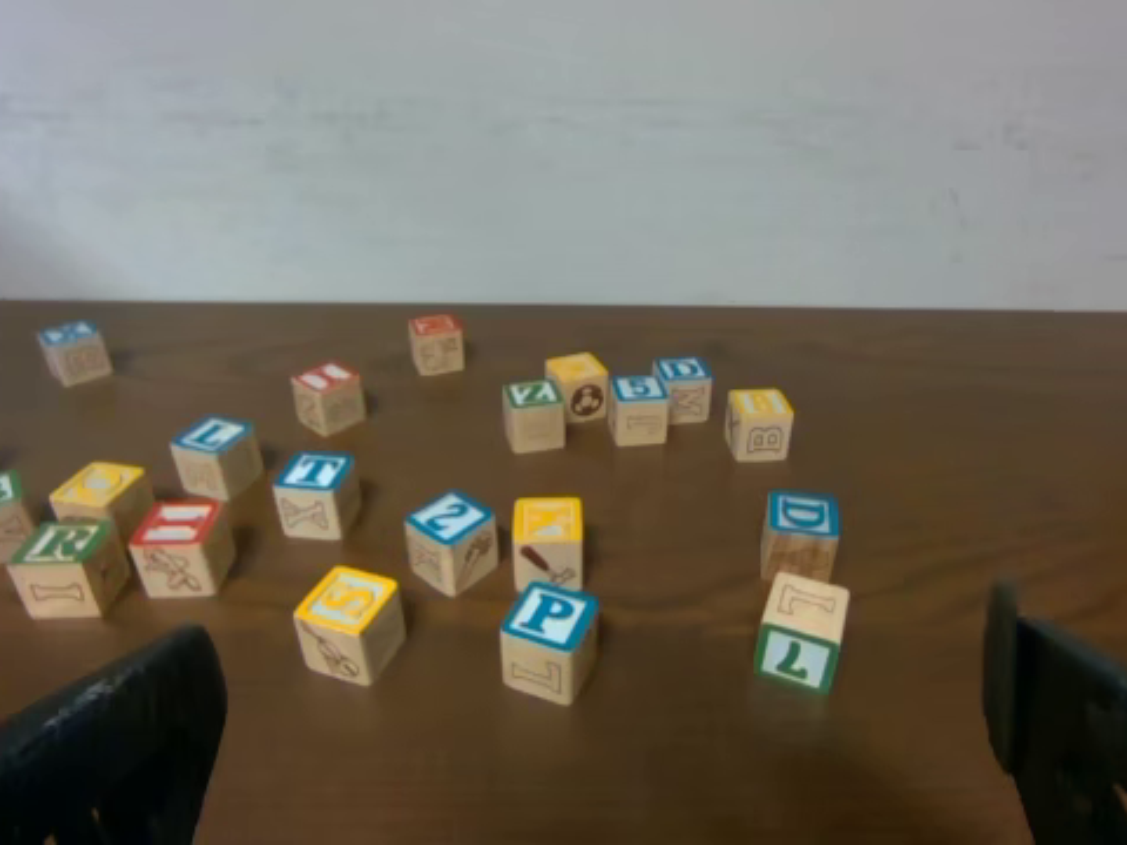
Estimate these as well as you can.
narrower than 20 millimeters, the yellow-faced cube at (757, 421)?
no
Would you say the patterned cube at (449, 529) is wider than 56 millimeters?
no
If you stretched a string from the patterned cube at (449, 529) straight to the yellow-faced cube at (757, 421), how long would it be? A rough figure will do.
185 millimeters
